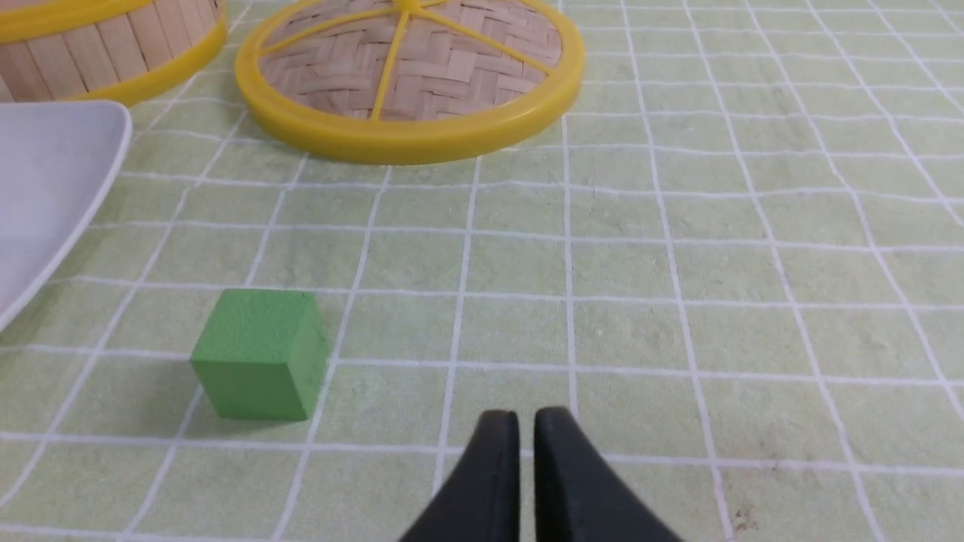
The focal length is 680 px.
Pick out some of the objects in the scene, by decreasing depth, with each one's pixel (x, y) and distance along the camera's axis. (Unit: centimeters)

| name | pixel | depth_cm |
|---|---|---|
| yellow woven basket | [127, 52] | 40.8 |
| yellow woven basket lid | [379, 81] | 39.2 |
| white plate | [59, 162] | 36.3 |
| green block | [259, 354] | 23.3 |

